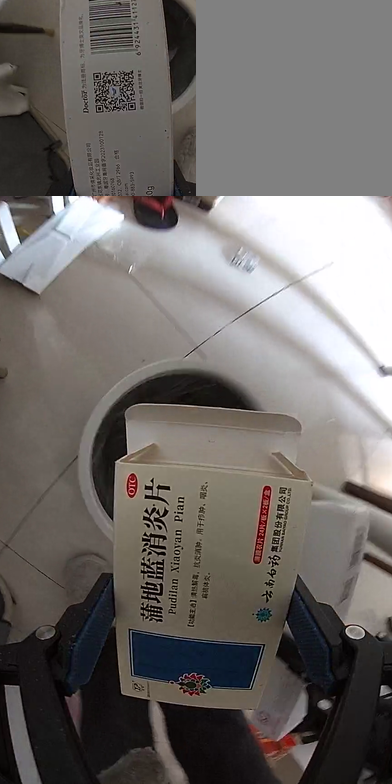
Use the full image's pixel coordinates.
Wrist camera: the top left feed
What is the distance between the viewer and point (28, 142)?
25.09 inches

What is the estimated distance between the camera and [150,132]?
0.300ft

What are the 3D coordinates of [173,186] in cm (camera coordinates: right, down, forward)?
(3.5, 4.3, 9.0)

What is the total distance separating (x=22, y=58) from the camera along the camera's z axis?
721mm

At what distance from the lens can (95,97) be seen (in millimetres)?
94

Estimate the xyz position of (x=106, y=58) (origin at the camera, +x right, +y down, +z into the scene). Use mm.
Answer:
(3, -18, 93)

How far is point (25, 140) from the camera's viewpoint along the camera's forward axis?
635 mm

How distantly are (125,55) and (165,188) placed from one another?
6.6 centimetres

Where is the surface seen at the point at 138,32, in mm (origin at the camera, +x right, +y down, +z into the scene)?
(18, -30, 92)

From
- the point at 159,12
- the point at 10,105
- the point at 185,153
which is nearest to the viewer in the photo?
the point at 159,12

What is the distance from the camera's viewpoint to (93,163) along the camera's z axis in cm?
9.5

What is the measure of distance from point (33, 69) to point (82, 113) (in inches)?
26.15

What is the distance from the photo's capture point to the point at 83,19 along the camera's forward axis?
0.312 ft

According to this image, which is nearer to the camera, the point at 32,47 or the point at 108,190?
the point at 108,190

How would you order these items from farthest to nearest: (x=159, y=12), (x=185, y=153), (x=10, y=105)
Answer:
(x=10, y=105) → (x=185, y=153) → (x=159, y=12)

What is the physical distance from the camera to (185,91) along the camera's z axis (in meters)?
0.306

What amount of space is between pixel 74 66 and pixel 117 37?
24 millimetres

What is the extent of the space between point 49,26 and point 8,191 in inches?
20.43

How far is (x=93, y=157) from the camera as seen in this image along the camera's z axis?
9.4 centimetres

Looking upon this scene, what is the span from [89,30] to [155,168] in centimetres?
7.1

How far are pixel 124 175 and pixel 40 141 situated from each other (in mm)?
626

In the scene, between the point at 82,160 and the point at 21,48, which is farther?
the point at 21,48
